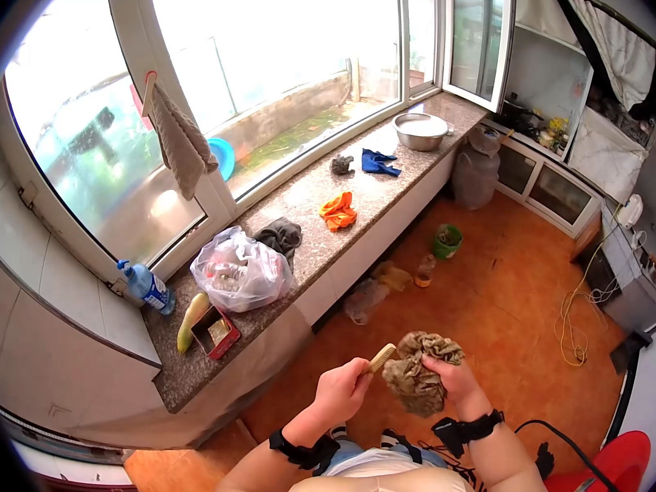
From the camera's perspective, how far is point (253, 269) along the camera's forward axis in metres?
0.579

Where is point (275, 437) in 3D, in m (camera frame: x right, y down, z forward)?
(-0.085, 0.287, 0.292)

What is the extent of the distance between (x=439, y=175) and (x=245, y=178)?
177.0 cm

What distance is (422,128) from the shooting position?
3.315ft

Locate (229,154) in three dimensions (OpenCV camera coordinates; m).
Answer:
(-1.010, -0.926, 2.310)

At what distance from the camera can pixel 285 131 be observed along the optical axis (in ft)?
8.886

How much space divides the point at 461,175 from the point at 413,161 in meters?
0.757

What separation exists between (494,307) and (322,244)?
1211 mm

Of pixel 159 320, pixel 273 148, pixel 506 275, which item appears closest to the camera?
pixel 159 320

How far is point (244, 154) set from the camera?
2.721 meters

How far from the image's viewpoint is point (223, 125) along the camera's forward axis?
2249 mm

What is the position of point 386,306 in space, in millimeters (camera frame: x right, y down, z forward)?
(327, 345, 1369)

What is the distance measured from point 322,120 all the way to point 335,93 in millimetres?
473

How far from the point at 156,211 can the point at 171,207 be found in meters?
0.173

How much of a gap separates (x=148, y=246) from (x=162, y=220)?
259mm

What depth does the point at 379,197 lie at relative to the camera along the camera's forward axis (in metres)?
0.900

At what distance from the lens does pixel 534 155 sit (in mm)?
1314

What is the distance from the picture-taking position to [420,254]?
4.985 ft

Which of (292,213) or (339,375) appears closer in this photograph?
(339,375)

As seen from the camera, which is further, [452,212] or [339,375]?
[452,212]

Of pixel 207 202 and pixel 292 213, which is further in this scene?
pixel 292 213

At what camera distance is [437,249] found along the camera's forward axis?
4.749 ft

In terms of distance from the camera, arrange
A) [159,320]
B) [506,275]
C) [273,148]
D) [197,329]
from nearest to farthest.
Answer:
[197,329]
[159,320]
[506,275]
[273,148]
